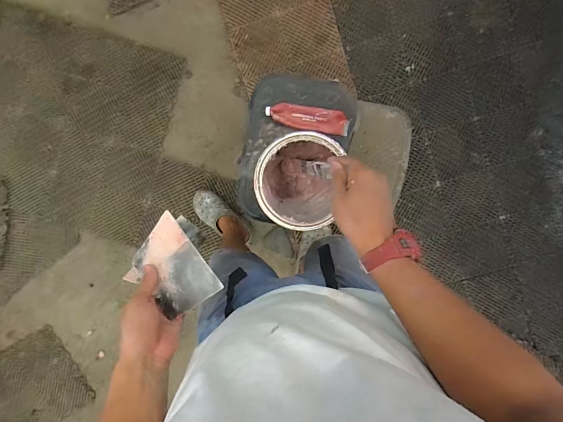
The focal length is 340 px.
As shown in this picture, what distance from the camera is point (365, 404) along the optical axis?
24.0 centimetres

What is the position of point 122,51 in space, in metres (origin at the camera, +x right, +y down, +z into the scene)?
(-0.626, -0.629, 1.323)

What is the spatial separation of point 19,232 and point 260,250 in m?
1.012

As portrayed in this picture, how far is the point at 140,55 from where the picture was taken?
4.355 ft

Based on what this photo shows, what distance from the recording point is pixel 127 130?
137.0cm

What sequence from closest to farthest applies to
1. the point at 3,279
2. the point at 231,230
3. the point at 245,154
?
the point at 245,154 < the point at 231,230 < the point at 3,279

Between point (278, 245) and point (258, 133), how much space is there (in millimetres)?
712

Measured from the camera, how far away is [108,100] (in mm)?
1354

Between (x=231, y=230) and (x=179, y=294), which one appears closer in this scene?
(x=179, y=294)

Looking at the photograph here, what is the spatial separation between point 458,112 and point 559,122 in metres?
0.365

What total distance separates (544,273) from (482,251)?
24.9 centimetres

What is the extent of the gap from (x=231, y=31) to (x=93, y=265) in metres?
1.130

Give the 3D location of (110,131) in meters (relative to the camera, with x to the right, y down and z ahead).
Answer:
(-0.701, -0.326, 1.373)

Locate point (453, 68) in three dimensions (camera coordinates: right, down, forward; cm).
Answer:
(65.3, -54.0, 127.6)

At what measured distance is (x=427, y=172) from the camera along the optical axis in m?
1.319

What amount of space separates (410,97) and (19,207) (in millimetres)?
1635

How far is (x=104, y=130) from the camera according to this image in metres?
1.376

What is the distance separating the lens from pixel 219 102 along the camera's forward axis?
4.404ft

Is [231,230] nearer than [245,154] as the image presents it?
No

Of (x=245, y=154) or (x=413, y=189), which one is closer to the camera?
(x=245, y=154)

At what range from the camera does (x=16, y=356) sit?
147.5 centimetres

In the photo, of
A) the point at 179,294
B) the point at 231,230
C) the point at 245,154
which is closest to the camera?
the point at 179,294

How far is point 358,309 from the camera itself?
0.447 meters
